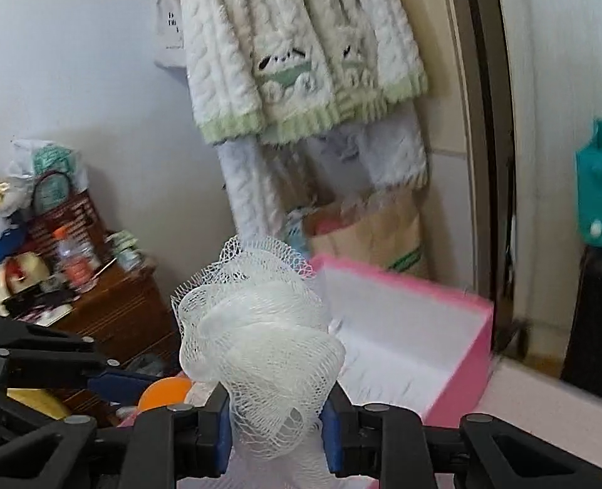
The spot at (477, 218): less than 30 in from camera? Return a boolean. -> False
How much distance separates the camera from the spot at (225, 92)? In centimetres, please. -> Approximately 87 cm.
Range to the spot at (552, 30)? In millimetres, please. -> Approximately 784 mm.
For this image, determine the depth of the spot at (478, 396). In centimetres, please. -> Approximately 42 cm.
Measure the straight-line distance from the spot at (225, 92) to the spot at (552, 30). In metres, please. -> Approximately 0.68 m.
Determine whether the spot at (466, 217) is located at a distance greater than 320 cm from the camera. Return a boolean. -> False
